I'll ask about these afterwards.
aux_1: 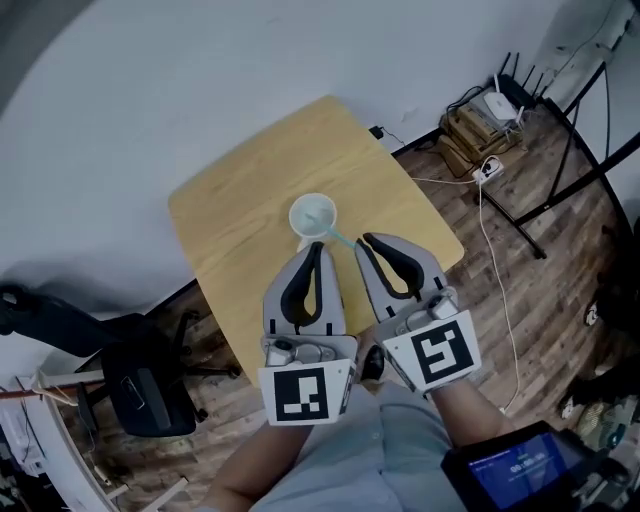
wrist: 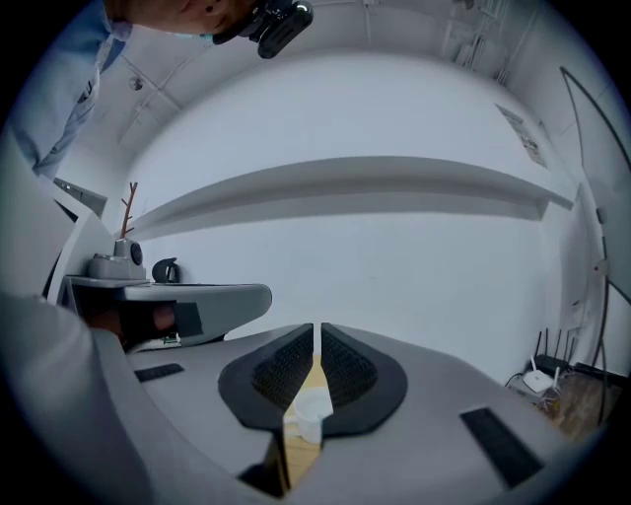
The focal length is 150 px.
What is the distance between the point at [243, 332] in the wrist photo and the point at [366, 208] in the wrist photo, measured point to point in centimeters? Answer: I get 82.1 centimetres.
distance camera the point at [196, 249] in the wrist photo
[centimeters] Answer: It's about 73.3 centimetres away.
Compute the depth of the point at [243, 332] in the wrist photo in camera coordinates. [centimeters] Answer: 63.2 centimetres from the camera.
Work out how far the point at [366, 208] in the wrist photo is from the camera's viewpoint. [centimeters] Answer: Estimated at 61.4 centimetres.
